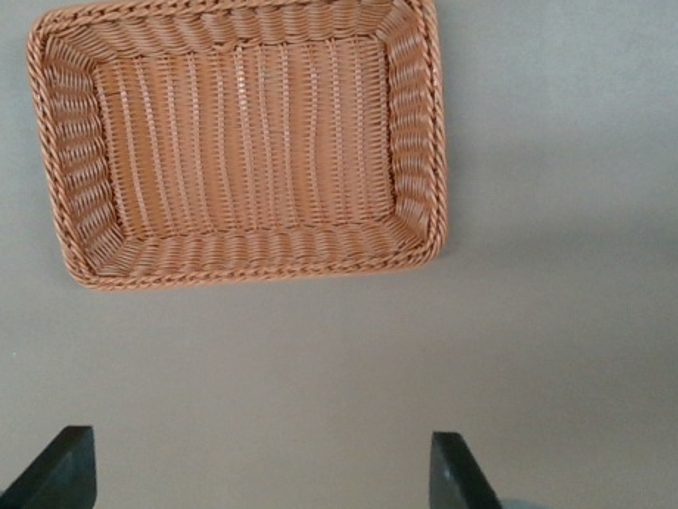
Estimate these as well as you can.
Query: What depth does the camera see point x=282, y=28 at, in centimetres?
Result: Roughly 50.0 centimetres from the viewpoint.
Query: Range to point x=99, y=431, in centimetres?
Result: Somewhere near 60.3 centimetres.
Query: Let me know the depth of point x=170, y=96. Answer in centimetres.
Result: 52.6 centimetres.
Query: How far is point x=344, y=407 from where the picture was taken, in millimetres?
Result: 612 millimetres or so.
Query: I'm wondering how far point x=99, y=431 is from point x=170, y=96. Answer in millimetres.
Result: roughly 364 millimetres
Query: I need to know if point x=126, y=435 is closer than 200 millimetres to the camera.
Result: No.
